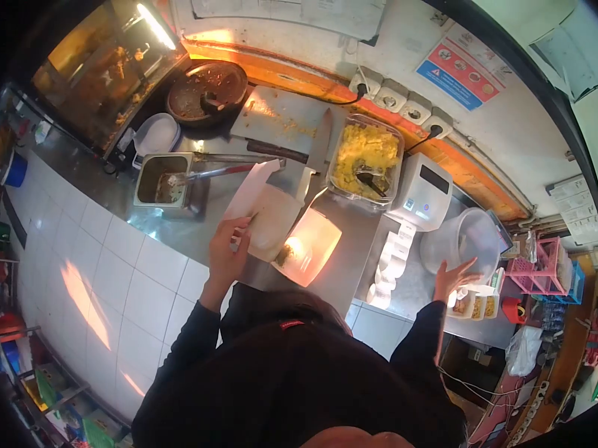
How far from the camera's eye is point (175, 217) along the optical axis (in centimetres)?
63.5

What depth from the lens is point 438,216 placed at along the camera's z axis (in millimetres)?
665

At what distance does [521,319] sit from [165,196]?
172.8 centimetres

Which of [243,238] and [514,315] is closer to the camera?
[243,238]

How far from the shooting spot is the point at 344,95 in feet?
2.198

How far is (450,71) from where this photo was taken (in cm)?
39.4

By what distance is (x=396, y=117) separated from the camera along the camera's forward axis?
674 mm

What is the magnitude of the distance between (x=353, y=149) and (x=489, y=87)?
461mm

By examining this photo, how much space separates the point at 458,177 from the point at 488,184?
140 mm

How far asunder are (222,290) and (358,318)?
4.056 feet

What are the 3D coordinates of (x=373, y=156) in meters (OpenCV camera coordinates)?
(0.236, -0.219, 0.690)

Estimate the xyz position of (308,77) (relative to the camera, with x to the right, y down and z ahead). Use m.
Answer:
(0.020, -0.499, 0.667)

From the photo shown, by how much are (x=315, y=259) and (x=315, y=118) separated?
18.71 inches

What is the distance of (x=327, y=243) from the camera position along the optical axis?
61.3 cm

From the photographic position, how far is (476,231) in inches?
30.30

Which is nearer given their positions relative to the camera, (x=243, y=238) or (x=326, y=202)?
(x=243, y=238)

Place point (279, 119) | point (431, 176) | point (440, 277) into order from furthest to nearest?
point (279, 119) → point (431, 176) → point (440, 277)

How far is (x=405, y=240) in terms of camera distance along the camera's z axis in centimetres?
69.5

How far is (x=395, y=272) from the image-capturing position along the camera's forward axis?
2.283 ft

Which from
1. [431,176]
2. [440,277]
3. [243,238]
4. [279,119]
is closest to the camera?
[243,238]

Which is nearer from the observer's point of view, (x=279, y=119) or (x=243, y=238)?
(x=243, y=238)

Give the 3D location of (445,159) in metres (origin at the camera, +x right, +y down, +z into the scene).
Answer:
(0.553, -0.256, 0.723)

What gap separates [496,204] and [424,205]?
18.70 inches
